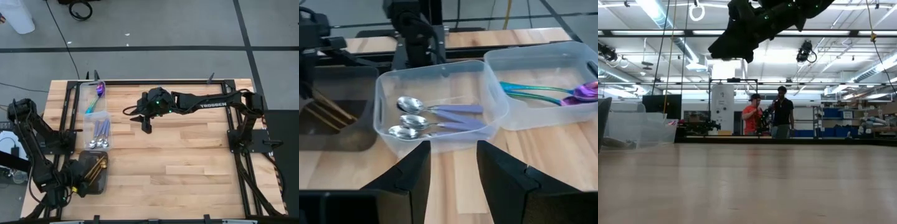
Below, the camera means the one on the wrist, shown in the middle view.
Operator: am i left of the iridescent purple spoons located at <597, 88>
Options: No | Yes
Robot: Yes
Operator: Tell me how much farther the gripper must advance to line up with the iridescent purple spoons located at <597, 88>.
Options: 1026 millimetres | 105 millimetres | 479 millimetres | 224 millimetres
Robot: 224 millimetres
